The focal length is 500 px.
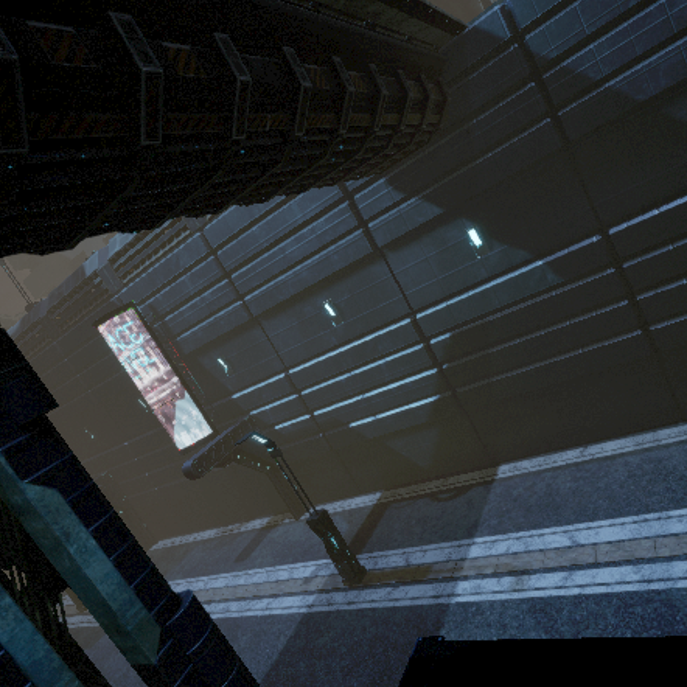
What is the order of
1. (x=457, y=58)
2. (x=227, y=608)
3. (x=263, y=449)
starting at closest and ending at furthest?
(x=457, y=58)
(x=227, y=608)
(x=263, y=449)

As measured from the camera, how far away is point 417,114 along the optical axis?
11.2m

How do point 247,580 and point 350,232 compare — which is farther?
point 247,580

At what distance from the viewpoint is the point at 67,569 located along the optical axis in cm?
349

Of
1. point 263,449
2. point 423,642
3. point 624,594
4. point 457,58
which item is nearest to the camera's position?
point 423,642

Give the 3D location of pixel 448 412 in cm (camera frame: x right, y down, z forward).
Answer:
(360, 235, 1653)

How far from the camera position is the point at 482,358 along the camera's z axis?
15.2 m

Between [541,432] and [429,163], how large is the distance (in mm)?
8944

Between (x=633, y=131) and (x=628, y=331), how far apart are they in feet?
16.7

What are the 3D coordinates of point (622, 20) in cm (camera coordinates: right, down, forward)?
(623, -717, 1075)

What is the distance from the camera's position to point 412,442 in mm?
18005

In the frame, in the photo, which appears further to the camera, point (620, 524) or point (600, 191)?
point (600, 191)

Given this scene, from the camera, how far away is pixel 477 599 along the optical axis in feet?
37.6

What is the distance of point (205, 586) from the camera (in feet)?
66.4

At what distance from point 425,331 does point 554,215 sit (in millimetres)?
5161

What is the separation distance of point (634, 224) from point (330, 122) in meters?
8.42

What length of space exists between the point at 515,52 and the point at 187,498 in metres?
24.0

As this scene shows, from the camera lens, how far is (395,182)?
14417 millimetres

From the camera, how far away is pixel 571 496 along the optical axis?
511 inches

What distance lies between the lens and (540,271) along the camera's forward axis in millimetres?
13375

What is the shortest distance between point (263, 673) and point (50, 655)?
12.4 m

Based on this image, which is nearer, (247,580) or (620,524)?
(620,524)

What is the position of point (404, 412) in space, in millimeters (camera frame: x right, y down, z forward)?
(2219, 2457, 17383)
